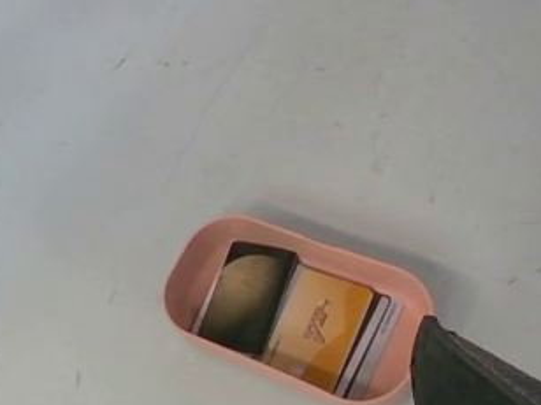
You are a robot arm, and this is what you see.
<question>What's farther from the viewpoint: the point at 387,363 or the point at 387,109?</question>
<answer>The point at 387,109.</answer>
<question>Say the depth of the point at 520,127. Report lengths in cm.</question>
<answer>60.8 cm.</answer>
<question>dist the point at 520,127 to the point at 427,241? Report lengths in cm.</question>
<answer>12.0 cm.</answer>
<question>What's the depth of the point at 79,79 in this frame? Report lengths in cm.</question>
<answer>74.0 cm.</answer>
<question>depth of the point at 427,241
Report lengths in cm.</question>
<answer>57.4 cm.</answer>
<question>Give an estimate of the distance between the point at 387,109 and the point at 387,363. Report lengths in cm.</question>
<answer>22.1 cm.</answer>
